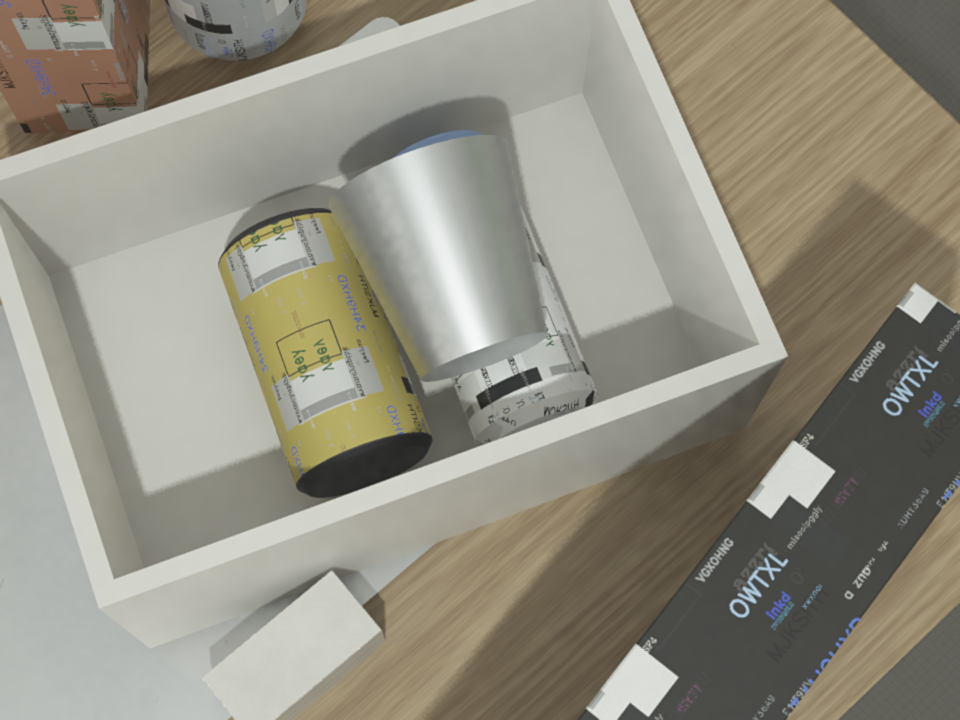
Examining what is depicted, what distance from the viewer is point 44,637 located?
0.825 metres

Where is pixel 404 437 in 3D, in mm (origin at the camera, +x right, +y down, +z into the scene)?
(-34, 34, 791)

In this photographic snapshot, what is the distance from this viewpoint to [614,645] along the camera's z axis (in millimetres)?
827

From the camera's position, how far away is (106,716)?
0.815 meters

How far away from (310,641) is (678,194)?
10.10 inches

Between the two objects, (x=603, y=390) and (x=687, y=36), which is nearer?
(x=603, y=390)

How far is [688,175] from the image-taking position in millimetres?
765

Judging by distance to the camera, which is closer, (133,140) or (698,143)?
(133,140)

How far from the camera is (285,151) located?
0.840m

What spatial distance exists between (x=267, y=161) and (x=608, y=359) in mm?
189

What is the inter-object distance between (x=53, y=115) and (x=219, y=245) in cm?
10.4

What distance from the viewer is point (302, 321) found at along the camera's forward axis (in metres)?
0.799

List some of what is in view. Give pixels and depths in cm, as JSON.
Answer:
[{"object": "block", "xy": [296, 655], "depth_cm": 78.5}, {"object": "can", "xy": [323, 354], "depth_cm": 79.4}]

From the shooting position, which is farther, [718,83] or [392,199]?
[718,83]

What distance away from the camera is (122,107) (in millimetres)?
873

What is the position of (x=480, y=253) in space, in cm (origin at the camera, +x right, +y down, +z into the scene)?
(0.0, -4.5, 74.4)

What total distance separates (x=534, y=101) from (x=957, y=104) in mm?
1141

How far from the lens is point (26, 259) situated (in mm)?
806
